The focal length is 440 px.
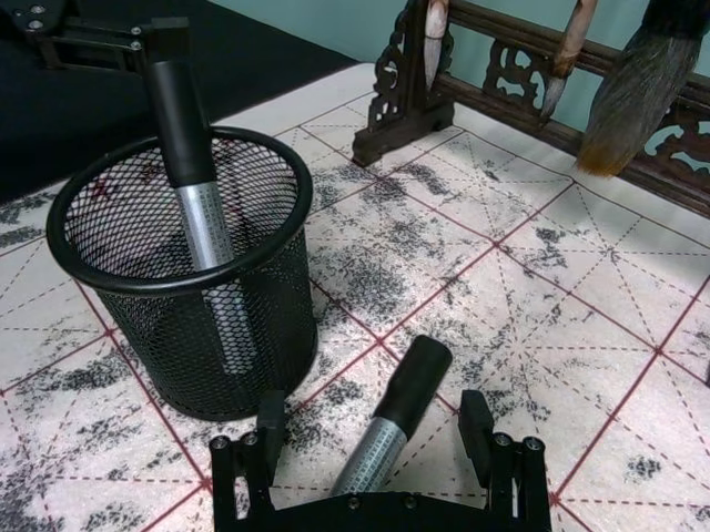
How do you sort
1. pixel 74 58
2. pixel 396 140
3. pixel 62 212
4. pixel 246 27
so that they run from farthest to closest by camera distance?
1. pixel 246 27
2. pixel 396 140
3. pixel 74 58
4. pixel 62 212

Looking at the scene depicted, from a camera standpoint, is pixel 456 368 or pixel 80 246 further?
pixel 456 368

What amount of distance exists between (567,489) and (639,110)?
16.2 centimetres

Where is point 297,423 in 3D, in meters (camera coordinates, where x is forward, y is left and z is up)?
(0.192, 0.024, -0.070)

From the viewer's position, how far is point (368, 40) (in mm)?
445

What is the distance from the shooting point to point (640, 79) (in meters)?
0.180

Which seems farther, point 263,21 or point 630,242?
point 263,21

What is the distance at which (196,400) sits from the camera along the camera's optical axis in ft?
0.587

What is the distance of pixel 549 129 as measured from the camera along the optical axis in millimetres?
251

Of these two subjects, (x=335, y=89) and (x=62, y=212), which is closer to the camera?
(x=62, y=212)

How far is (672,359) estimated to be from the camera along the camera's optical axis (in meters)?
0.213

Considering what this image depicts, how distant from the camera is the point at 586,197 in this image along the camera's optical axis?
0.299m

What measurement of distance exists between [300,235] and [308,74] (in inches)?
12.73

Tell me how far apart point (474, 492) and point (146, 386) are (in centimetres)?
15.2

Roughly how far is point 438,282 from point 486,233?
54 millimetres

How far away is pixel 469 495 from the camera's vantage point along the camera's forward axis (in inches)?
6.84

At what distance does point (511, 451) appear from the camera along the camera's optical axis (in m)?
0.135

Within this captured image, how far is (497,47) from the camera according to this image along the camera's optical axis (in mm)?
253

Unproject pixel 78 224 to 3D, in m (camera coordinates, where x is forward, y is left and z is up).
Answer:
(0.154, 0.098, 0.015)

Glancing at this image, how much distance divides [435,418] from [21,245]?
26.2 centimetres

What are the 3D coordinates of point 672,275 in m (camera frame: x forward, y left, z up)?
(0.250, -0.185, -0.005)

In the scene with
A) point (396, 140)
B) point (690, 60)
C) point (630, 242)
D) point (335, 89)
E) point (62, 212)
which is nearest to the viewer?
point (62, 212)

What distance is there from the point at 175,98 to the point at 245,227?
0.243 ft
